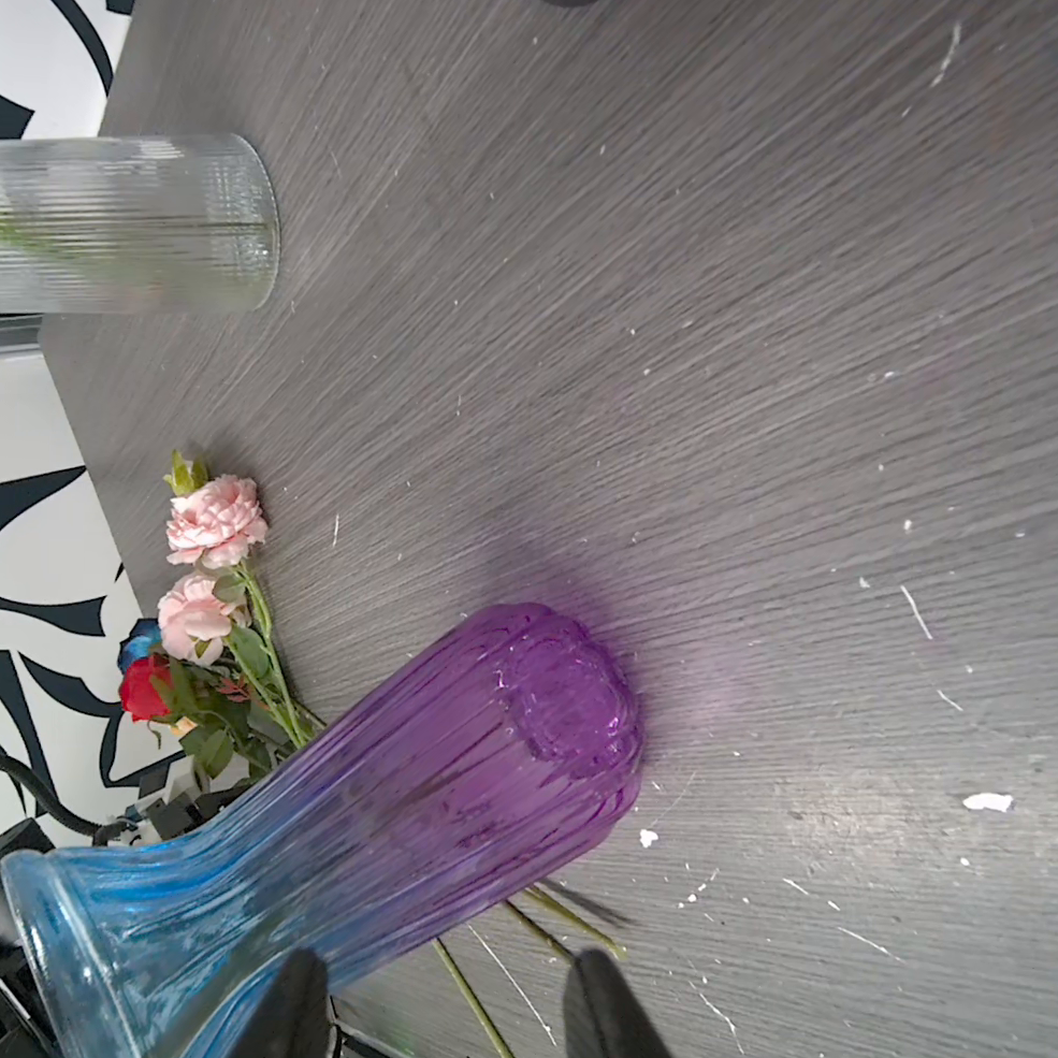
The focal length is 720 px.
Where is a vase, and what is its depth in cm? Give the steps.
Pixel: (392, 799)
Edge pixels: (58, 1037), (640, 733)
Apparent span = √((640 - 58)² + (1037 - 733)²) = 657 px
True span ≈ 21.0 cm
Distance from the camera = focal length × true span / apparent span = 720 × 21.0 / 657 = 23.0 cm
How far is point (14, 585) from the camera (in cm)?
76.9
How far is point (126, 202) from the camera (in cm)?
36.0
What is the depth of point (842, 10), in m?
0.190
